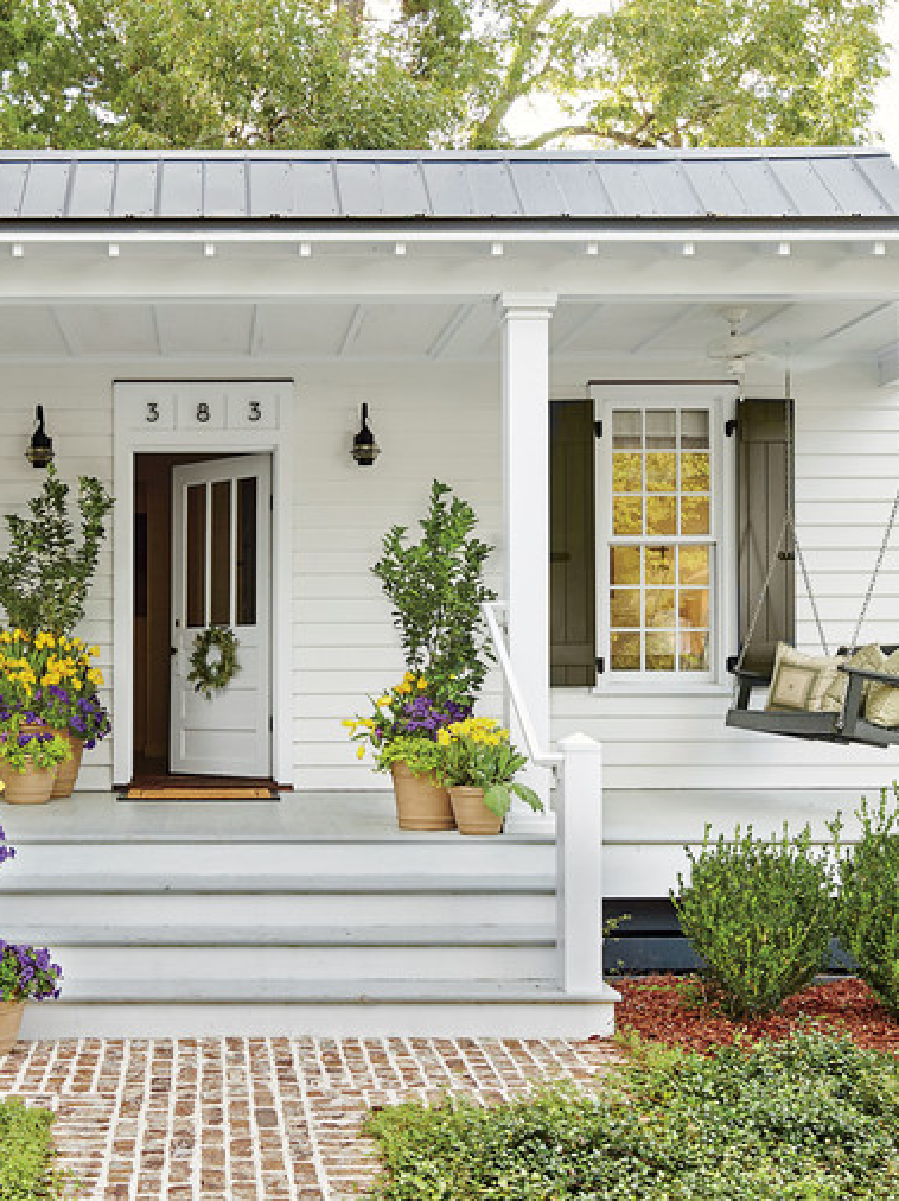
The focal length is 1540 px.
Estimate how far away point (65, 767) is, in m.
7.77
